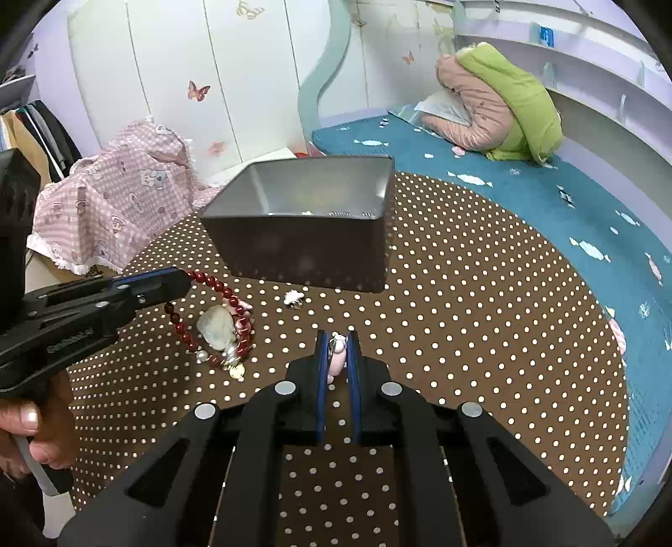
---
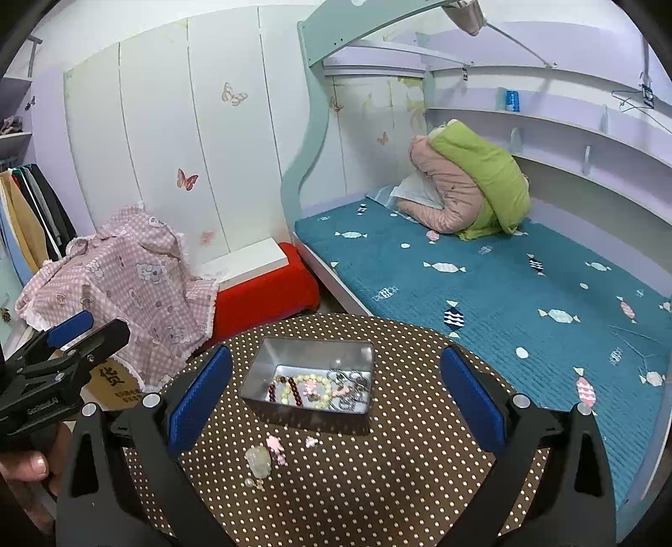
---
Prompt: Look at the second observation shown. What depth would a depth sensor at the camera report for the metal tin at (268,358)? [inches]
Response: 12.8

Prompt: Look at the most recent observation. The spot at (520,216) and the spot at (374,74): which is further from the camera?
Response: spot at (374,74)

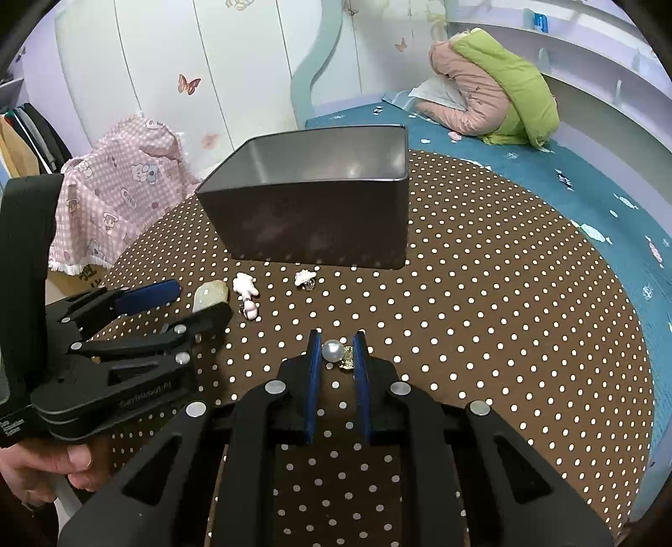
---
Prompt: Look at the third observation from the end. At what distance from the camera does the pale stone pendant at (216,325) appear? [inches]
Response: 7.2

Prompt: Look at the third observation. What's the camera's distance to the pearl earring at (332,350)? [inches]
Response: 5.1

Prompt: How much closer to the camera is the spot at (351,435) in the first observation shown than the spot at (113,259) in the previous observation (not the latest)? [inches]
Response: 20.7

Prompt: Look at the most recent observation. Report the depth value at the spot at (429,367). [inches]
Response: 5.0

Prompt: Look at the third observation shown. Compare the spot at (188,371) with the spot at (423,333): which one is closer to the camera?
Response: spot at (188,371)

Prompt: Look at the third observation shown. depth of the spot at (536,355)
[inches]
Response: 4.5

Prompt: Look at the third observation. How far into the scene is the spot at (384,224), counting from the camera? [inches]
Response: 5.7

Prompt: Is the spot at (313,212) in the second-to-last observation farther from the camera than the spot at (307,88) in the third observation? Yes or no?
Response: Yes

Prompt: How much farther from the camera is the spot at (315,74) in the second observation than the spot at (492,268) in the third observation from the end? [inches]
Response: 36.7

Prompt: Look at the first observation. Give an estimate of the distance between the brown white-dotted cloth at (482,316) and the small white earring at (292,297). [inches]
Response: 5.6

